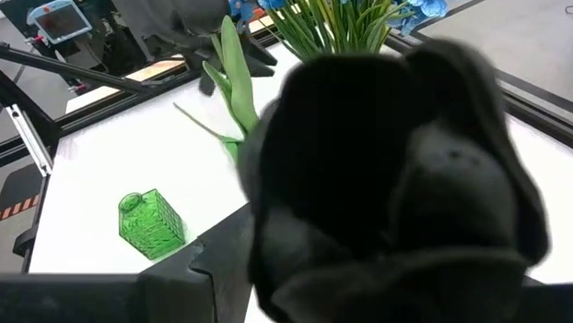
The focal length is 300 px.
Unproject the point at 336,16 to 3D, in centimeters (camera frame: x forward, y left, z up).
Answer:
(25.9, -4.4, 12.7)

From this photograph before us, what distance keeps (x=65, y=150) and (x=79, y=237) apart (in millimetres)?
267

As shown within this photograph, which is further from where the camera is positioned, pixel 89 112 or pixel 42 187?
pixel 89 112

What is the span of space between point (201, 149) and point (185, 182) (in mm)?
74

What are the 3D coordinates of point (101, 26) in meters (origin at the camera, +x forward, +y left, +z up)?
(2.412, 1.503, 1.099)

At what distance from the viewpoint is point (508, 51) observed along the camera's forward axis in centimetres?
179.9

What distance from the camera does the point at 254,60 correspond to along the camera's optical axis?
460mm

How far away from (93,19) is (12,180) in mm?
1315

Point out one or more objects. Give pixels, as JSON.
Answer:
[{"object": "dark bud", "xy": [389, 170]}]

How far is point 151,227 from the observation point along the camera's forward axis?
1.178 ft

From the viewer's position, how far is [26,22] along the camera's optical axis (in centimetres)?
207.6

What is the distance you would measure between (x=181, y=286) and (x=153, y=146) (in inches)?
22.68

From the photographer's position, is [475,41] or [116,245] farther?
[475,41]

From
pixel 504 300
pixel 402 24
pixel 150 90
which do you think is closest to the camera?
pixel 504 300

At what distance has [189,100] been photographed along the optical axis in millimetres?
648

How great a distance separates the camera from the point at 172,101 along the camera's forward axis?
0.66 metres

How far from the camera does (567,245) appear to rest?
0.29 meters

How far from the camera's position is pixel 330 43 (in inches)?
11.05
